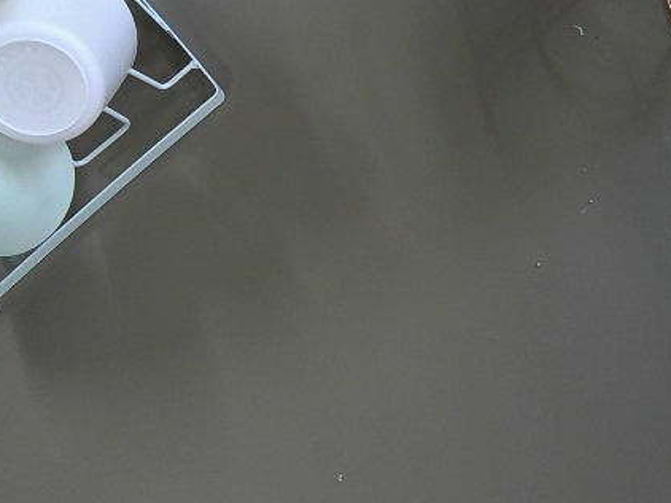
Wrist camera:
camera to the spot at pixel column 636, row 18 distance pls
I need it in m. Just the number. 0.437
Please tell me the depth of the spot at pixel column 425, row 378 as seen from the camera. I need it in m. Just the number. 0.440
Between the spot at pixel column 317, row 81 and the spot at pixel column 636, row 18, what's the distance in m? Just the number. 0.200
For this image, is the spot at pixel column 317, row 81 less than 0.36 meters away from the camera? Answer yes or no. no
Distance from camera to the spot at pixel column 536, row 269: does it exceed 0.26 meters? Answer yes or no. yes
How far from the spot at pixel column 536, row 269 is the spot at pixel column 334, row 131 in m? Just the number. 0.149
how far away is the spot at pixel column 581, row 132 from the camera in this shot
I need it in m. Just the number. 0.437
